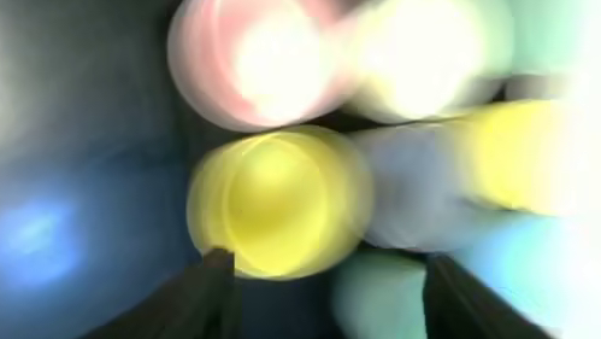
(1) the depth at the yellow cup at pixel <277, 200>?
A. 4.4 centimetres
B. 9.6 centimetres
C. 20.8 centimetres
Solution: C
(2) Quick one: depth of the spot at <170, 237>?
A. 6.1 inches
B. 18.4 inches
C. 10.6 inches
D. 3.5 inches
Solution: C
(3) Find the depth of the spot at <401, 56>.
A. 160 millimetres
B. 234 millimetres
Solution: B
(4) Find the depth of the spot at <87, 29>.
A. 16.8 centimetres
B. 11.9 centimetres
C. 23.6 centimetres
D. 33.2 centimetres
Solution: C
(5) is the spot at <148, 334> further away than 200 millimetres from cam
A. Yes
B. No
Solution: B
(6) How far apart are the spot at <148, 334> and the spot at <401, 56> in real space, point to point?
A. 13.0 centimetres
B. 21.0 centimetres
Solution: B
